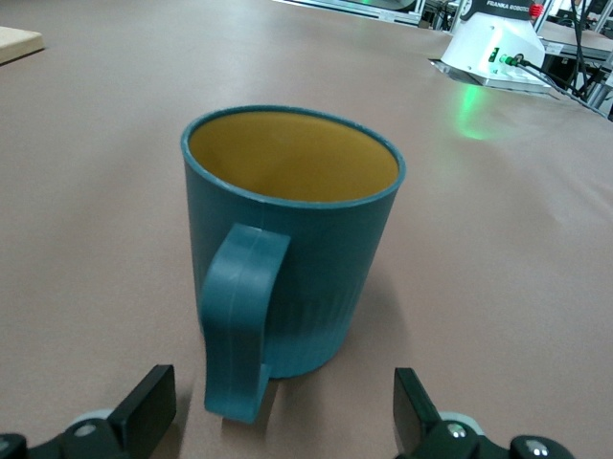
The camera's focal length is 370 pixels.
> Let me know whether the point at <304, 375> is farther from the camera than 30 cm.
No
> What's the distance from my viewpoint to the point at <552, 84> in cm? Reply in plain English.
As far as I can tell, the point at <552, 84> is 78.0 cm from the camera.
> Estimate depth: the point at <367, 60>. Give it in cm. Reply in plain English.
Measured from the camera, the point at <367, 60> is 75.7 cm away.
